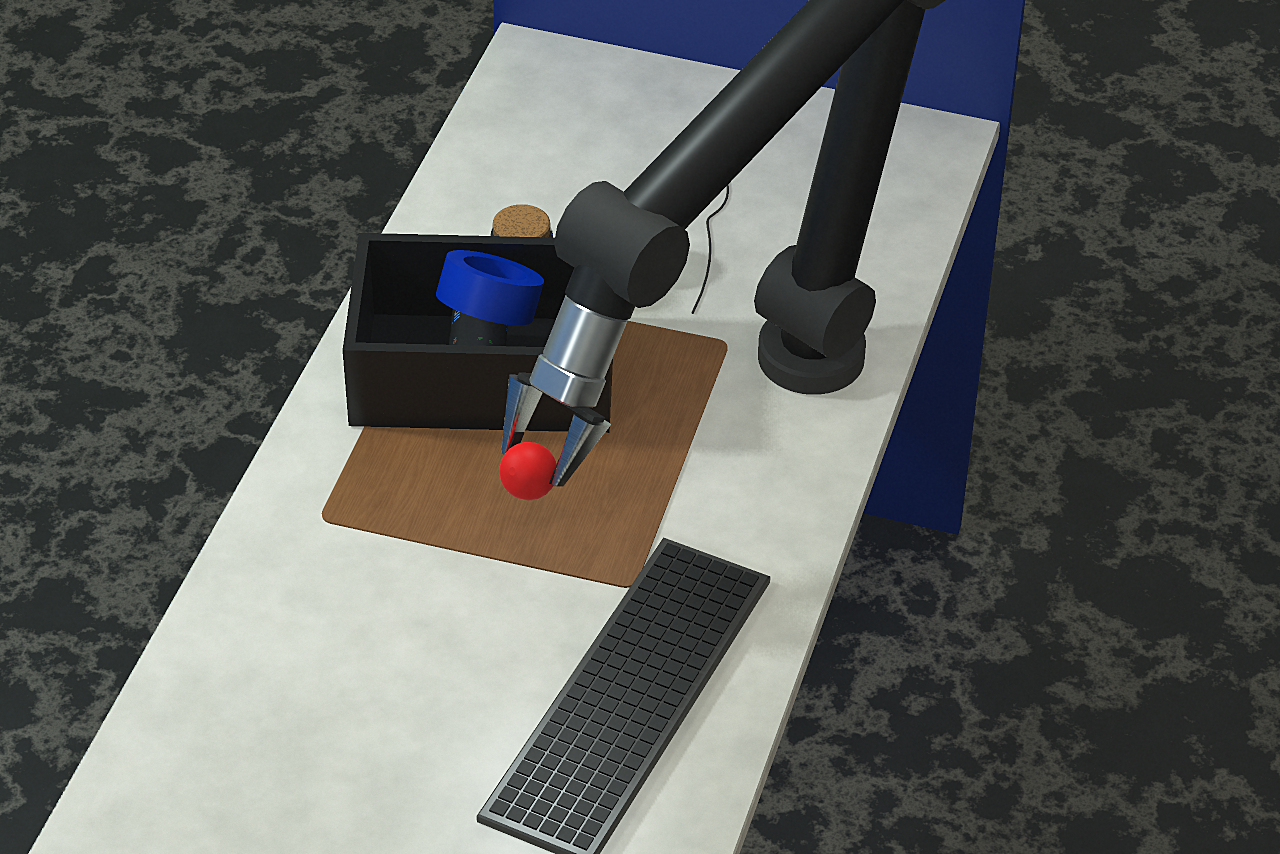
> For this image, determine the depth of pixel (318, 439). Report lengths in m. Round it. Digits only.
3.5
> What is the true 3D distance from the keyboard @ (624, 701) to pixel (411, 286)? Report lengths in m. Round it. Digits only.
0.7
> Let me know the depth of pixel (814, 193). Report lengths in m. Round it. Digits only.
3.4
